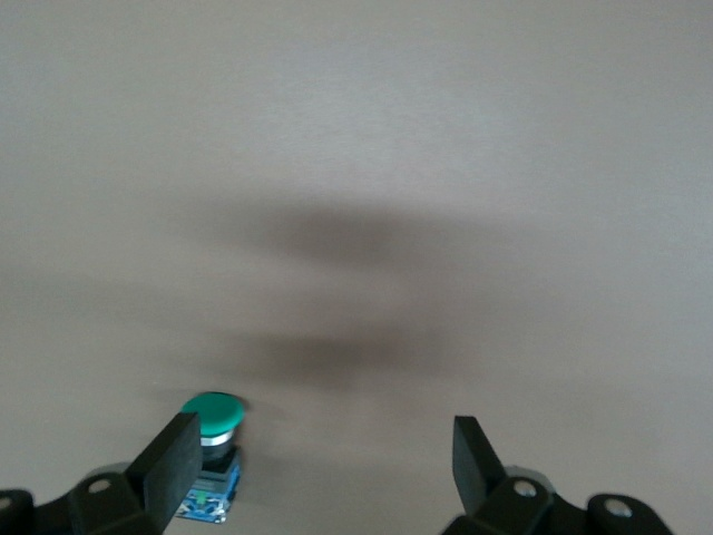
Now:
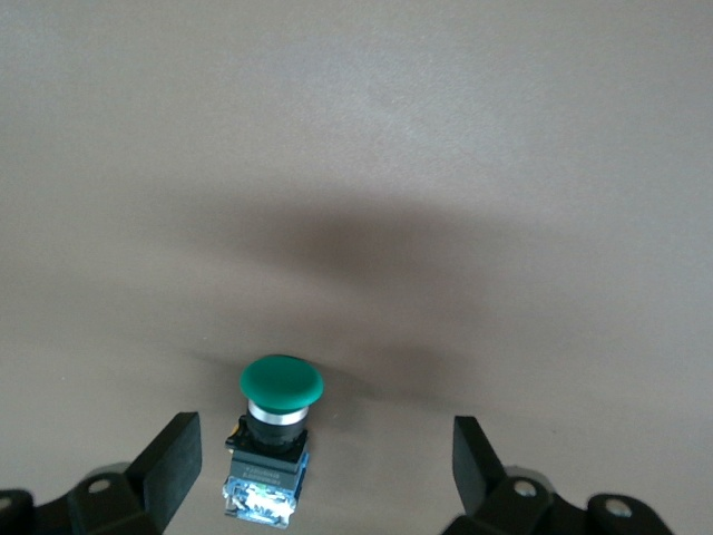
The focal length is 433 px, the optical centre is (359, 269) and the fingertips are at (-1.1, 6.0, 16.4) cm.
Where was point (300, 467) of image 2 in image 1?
[231, 476]
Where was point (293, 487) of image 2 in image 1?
[225, 492]
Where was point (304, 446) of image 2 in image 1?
[233, 459]
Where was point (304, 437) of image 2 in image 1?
[233, 453]
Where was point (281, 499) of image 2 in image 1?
[216, 501]
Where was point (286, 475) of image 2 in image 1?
[219, 483]
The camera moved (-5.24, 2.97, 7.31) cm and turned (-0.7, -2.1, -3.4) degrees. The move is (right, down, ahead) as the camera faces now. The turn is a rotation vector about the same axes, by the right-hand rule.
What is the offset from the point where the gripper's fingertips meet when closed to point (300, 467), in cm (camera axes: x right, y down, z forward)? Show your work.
Same point in image 1: (231, 476)
Lens distortion: small
With the camera's turn undone = (231, 476) rotated by (0.7, 2.1, 3.4) degrees = (237, 460)
Disparity in x = 237 - 300 = -63 px
Pixels from centre = 237 - 359 = -122 px
Depth = (focal length * move right - pixels from centre * move ahead) / disparity = (433 * (-5.24) - (-122) * 7.31) / (-63) = (-2268.92 - (-891.82)) / (-63) = -1377.1 / (-63) = 21.9 cm
Right of the camera = (x - centre x) * depth / focal length = (300 - 359) * 21.9 / 433 = -3.0 cm
Down from the camera = (y - centre y) * depth / focal length = (467 - 269) * 21.9 / 433 = 10.0 cm
Offset = (right, down, depth) - fingertips = (-3.0, 10.0, 21.9) - (-1.1, 6.0, 16.4) = (-1.9, 4.0, 5.5) cm
Between the fingers? no
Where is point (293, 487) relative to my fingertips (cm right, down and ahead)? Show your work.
Same point in image 1: (225, 492)
Lens distortion: small
With the camera's turn undone = (225, 492) rotated by (0.7, 2.1, 3.4) degrees = (230, 475)
Disparity in x = 230 - 293 = -63 px
Pixels from centre = 230 - 359 = -129 px
Depth = (focal length * move right - pixels from centre * move ahead) / disparity = (433 * (-5.24) - (-129) * 7.31) / (-63) = (-2268.92 - (-942.99)) / (-63) = -1325.93 / (-63) = 21.0 cm
Right of the camera ≈ -3.2 cm
Down from the camera ≈ 10.7 cm
Offset = (right, down, depth) - fingertips = (-3.2, 10.7, 21.0) - (-1.1, 6.0, 16.4) = (-2.1, 4.7, 4.6) cm
Between the fingers? no
